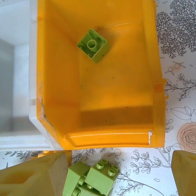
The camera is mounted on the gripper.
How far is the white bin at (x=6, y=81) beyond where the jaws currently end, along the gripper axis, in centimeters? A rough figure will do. Close to 17 centimeters.
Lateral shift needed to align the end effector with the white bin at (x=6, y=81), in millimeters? Looks like 176 millimeters left.
